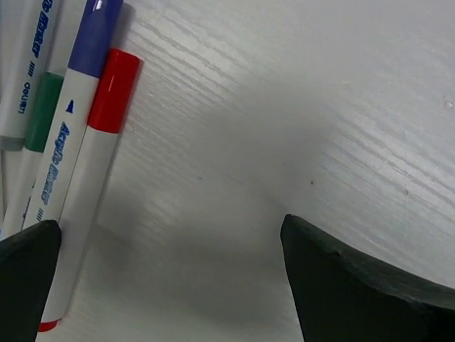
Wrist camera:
> Could you estimate how far the green cap at column 50, row 86 is from the fingertips of the gripper (m)? Answer in JSON.
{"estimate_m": 0.070}
> Find the left/right offset of the dark red cap at column 115, row 88 relative to the tips of the gripper. In m, please. Answer in JSON. Positive means right.
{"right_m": -0.020}
> Distance from the jaw tips to the dark red cap at column 115, row 88 along the approach axis (m)? Answer in JSON.
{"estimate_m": 0.037}
